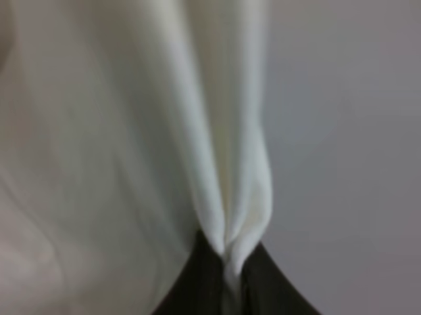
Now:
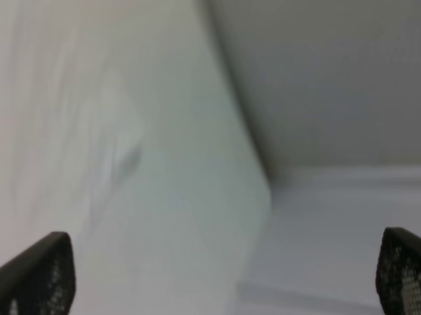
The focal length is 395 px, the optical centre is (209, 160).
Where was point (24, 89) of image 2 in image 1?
out of view
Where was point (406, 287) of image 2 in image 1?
on the gripper
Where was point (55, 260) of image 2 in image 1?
on the gripper
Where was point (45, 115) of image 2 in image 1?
out of view
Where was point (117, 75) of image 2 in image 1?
out of view
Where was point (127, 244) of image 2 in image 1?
out of view
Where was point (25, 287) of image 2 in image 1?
on the gripper
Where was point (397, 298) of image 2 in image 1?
on the gripper
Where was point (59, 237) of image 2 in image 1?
on the gripper
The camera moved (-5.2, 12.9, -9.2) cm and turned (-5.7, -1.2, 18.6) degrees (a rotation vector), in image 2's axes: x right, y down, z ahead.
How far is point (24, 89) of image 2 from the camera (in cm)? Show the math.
In image 1: out of view, so can't triangulate
Depth by eye ≈ 26.5 cm
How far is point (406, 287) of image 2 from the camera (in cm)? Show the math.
In image 1: it moves with the camera, so can't triangulate
Depth by eye ≈ 10.2 cm
